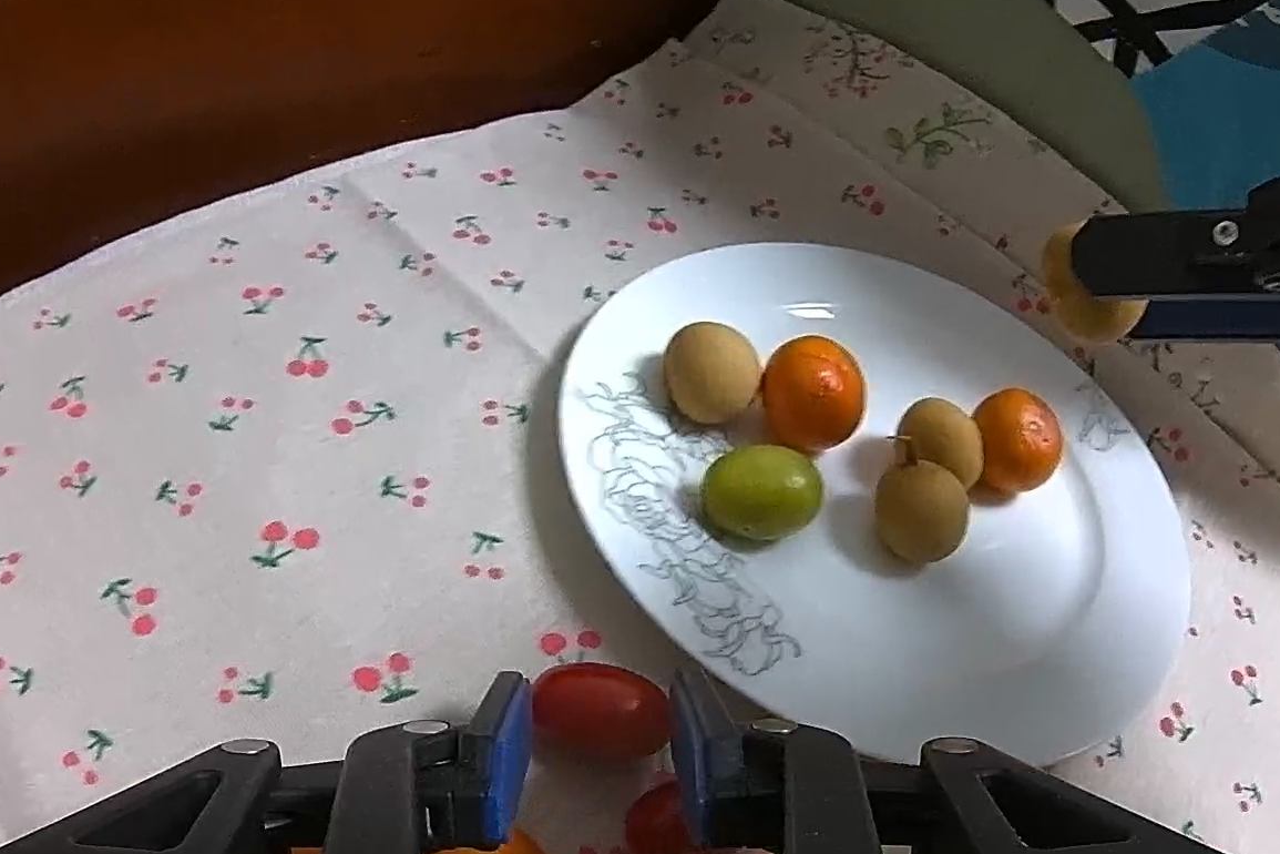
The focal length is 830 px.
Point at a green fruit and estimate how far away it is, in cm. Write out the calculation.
Position in the image: (761, 492)
Opposite edges: (698, 496), (823, 496)
Span in pixels = 823 - 698 = 125 px
Real span ~ 3.2 cm
Distance = focal length * real span / span in pixels = 830 * 3.2 / 125 = 21.2 cm
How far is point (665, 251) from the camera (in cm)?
30.1
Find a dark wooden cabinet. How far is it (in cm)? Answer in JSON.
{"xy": [215, 3], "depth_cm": 24.7}
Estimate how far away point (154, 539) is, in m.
0.189
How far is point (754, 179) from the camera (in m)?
0.330
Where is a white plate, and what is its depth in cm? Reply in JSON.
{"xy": [935, 658], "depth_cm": 19.4}
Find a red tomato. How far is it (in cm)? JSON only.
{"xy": [600, 712], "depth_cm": 15.4}
